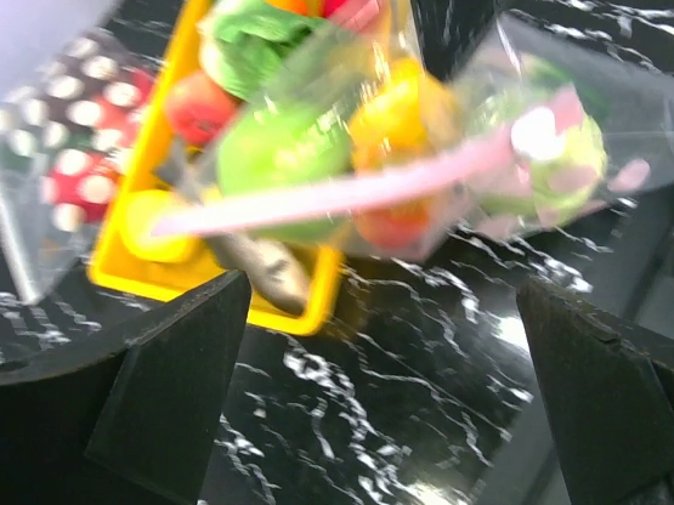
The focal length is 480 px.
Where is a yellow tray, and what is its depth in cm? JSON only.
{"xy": [114, 270], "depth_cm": 45.8}
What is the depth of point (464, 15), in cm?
17.9
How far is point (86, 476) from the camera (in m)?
0.07
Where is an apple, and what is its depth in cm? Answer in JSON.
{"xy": [198, 109], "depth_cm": 46.9}
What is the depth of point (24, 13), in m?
0.57
